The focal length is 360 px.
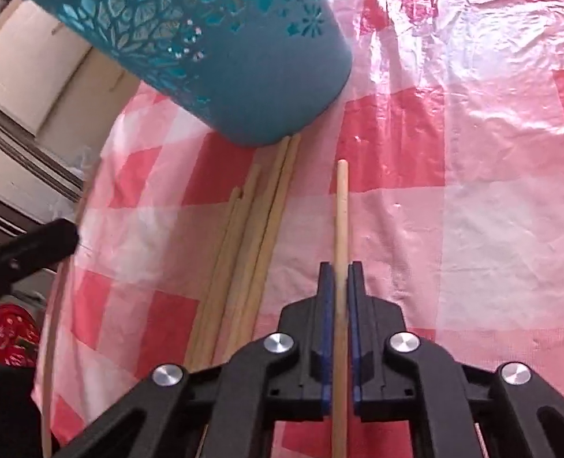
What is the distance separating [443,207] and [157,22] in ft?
0.45

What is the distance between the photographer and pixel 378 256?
0.450 feet

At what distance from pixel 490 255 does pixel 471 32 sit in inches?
4.91

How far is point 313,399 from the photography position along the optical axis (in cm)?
7.2

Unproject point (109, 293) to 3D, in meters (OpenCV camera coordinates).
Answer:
(-0.128, 0.050, 0.238)

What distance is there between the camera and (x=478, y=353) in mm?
101

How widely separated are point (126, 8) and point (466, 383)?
0.16 meters

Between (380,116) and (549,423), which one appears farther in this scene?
(380,116)

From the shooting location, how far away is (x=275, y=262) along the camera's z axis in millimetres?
165

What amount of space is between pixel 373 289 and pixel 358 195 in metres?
0.04

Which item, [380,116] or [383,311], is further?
[380,116]

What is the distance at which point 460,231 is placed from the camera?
12.1 centimetres

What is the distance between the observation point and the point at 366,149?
161 mm

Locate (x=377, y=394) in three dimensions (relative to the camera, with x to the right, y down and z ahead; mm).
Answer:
(20, 37, 71)

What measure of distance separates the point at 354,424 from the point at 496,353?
5.7 centimetres

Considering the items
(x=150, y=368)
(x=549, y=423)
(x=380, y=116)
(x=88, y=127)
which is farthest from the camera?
(x=88, y=127)

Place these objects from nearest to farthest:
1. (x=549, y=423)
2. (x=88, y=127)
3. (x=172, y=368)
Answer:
1. (x=549, y=423)
2. (x=172, y=368)
3. (x=88, y=127)

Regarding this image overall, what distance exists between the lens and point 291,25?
145mm

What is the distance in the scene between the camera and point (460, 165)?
5.12 inches

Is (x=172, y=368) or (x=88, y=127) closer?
(x=172, y=368)

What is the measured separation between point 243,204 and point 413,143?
0.10 m

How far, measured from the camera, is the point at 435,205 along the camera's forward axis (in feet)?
0.43

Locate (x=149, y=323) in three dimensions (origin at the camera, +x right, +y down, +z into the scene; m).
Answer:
(-0.081, 0.058, 0.201)
